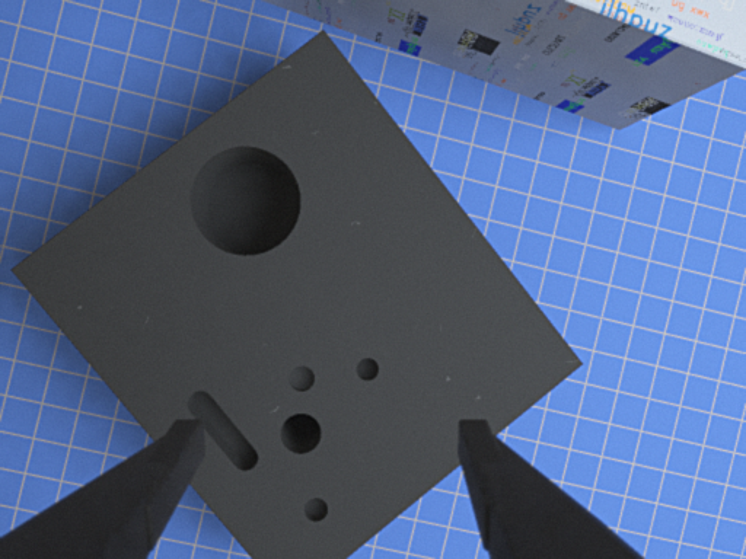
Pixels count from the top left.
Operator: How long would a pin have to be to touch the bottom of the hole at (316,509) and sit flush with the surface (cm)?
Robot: 0.7 cm
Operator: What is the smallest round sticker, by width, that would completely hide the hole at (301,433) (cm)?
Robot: 1.8 cm
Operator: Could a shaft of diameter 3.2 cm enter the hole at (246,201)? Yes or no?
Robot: yes
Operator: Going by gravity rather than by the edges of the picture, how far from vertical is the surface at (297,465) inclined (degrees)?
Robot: 90°
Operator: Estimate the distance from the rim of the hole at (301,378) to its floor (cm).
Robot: 0.5 cm
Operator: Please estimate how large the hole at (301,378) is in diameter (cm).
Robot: 1.1 cm
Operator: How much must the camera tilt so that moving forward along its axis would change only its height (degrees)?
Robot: 4°
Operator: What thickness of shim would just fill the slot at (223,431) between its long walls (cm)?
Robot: 1.1 cm
